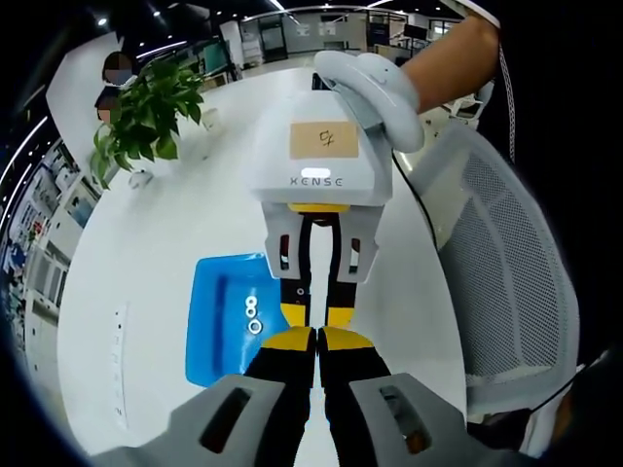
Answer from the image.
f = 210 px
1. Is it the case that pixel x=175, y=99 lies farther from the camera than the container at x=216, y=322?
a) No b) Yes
b) Yes
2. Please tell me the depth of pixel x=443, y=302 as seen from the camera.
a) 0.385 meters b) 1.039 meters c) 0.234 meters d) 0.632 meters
c) 0.234 meters
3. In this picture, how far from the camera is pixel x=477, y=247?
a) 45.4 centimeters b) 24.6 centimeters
b) 24.6 centimeters
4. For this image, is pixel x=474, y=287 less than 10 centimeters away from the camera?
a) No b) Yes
a) No
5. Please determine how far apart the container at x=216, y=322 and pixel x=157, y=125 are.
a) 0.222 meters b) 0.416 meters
b) 0.416 meters
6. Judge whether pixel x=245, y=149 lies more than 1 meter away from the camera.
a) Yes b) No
b) No
